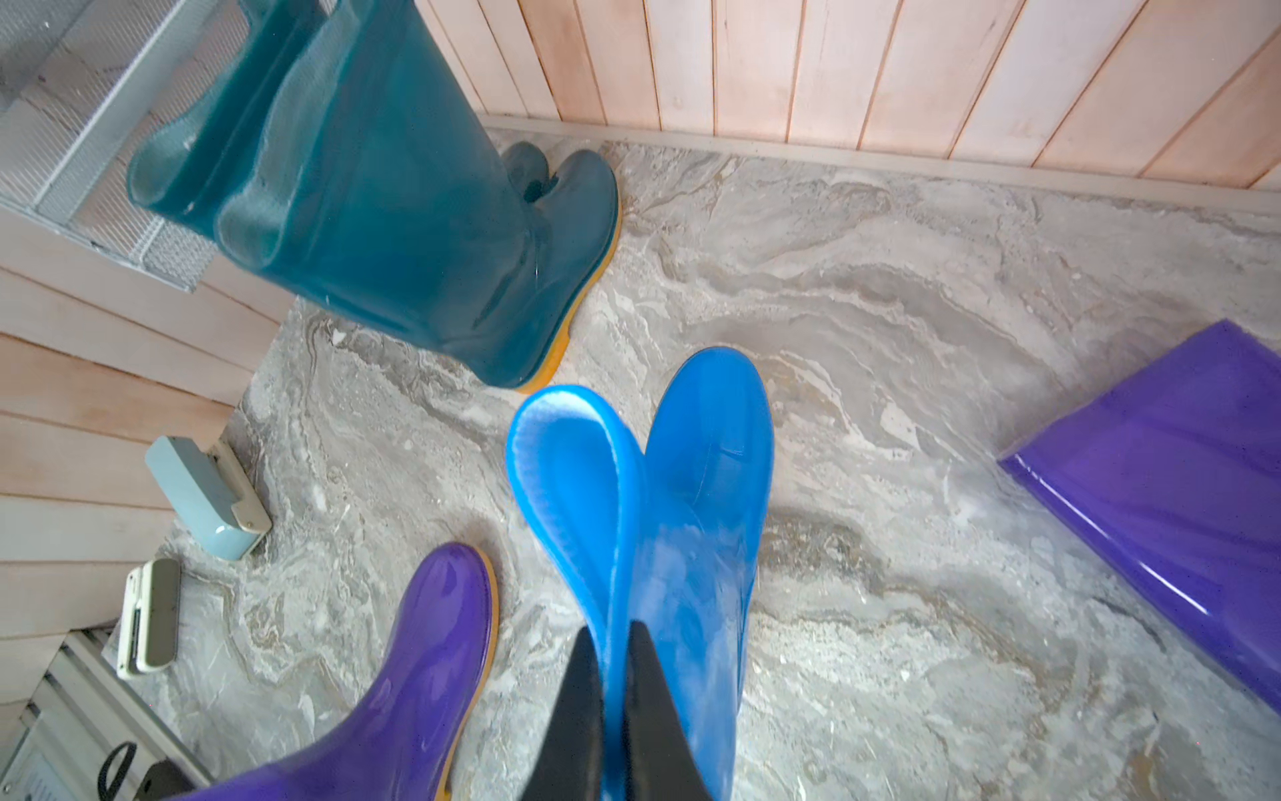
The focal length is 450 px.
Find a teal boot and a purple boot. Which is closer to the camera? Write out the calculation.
Teal boot: pixel (331, 162), depth ≈ 20.0 cm
Purple boot: pixel (384, 755), depth ≈ 29.7 cm
Depths: 20.0 < 29.7
Answer: teal boot
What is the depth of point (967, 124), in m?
0.38
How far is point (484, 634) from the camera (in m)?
0.36
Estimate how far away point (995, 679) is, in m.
0.29
